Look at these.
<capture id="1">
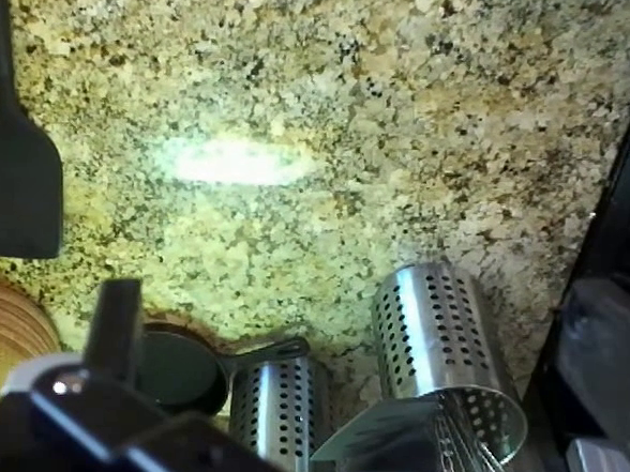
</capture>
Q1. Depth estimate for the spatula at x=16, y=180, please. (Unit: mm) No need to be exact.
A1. 750

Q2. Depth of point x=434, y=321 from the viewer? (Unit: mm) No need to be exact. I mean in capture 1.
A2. 769

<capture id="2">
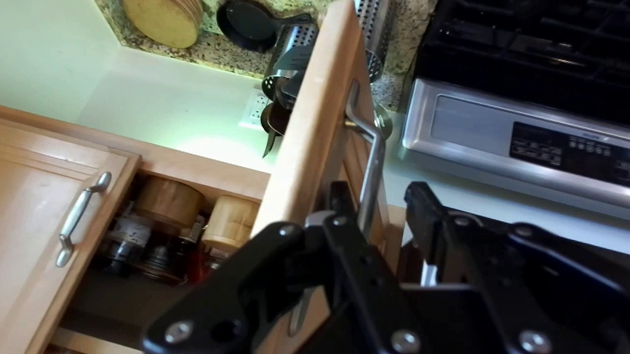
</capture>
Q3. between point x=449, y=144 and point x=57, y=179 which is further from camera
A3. point x=449, y=144

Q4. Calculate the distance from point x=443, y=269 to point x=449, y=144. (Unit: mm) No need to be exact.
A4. 656

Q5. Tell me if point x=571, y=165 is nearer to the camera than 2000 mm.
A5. yes

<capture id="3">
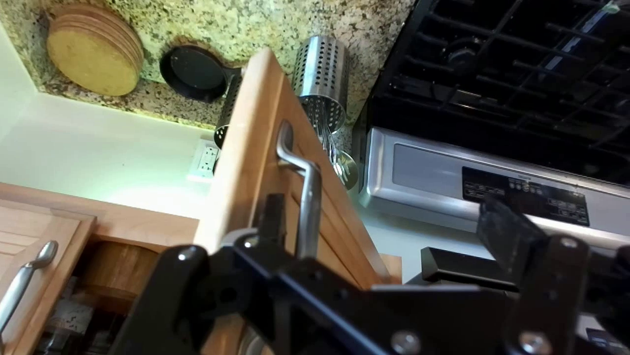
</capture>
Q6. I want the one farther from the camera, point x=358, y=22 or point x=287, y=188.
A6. point x=358, y=22

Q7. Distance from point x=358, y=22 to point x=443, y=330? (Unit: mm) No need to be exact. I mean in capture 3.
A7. 748

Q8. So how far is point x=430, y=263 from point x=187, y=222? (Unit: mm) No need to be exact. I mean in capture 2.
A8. 477

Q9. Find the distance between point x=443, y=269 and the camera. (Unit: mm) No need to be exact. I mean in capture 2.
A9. 128

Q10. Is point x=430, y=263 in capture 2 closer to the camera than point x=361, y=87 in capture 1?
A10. yes

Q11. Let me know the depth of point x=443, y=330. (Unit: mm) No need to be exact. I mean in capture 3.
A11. 83

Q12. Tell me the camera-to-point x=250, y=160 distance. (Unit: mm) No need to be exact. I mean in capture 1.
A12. 760

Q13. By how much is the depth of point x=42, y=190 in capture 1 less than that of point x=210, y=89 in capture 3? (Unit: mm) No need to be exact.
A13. 149

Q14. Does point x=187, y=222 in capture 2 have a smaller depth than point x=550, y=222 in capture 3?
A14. yes

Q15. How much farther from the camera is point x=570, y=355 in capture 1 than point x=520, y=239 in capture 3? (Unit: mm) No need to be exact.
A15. 38

